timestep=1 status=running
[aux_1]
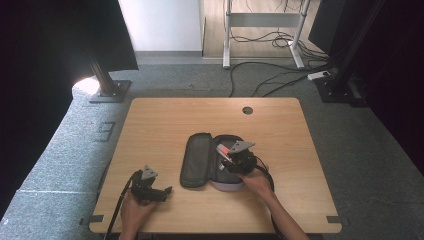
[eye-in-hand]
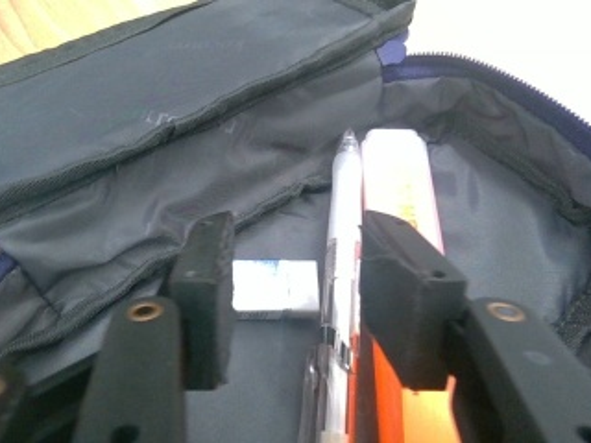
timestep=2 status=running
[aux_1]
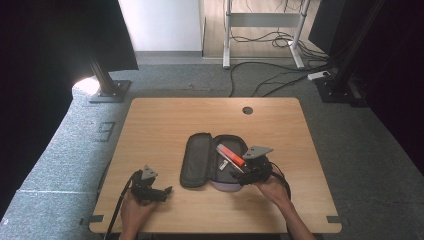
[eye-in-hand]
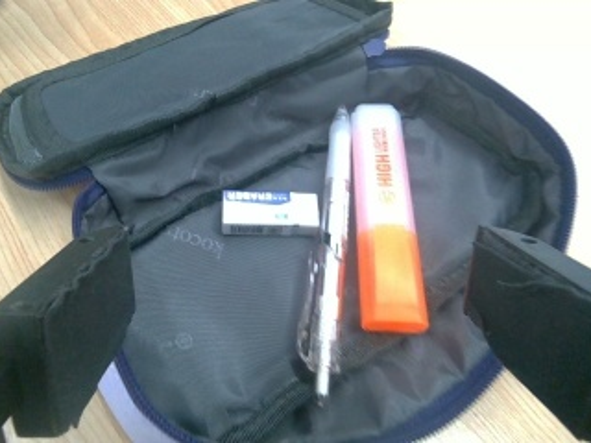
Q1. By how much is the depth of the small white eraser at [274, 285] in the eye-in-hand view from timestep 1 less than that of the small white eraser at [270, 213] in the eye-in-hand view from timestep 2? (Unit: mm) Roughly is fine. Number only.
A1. 50

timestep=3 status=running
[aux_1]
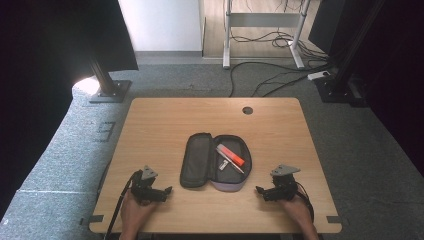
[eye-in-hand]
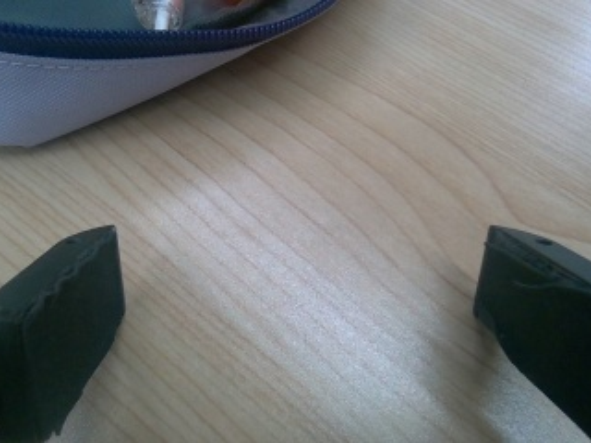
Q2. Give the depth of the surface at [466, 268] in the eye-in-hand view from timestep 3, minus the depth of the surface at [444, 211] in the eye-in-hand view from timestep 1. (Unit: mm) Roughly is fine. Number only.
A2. -55

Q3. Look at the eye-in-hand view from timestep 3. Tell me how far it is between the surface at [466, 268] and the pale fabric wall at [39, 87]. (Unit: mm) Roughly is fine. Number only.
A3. 119

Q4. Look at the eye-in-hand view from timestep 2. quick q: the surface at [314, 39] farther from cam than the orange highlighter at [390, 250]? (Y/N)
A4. Y

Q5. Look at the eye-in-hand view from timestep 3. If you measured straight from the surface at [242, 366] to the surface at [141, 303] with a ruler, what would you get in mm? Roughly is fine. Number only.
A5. 30

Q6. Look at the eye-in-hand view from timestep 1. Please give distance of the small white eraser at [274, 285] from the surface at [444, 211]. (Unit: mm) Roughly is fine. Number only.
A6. 77

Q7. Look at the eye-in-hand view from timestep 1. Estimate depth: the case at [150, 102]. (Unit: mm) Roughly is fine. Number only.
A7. 144

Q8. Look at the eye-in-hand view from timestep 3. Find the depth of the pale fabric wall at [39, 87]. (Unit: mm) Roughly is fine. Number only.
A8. 97

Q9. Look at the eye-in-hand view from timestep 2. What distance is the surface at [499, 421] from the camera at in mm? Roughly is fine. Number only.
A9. 159

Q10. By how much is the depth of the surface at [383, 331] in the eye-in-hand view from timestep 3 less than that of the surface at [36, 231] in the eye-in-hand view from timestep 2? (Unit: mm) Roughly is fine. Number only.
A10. 81

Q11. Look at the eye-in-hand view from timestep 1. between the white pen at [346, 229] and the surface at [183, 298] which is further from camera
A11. white pen at [346, 229]

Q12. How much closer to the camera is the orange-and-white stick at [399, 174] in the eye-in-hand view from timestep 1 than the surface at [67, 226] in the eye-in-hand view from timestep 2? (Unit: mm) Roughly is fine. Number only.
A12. 33

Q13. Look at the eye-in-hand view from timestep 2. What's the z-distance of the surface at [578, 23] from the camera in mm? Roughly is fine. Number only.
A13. 317

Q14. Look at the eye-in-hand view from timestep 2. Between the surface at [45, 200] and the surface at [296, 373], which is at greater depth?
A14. surface at [45, 200]

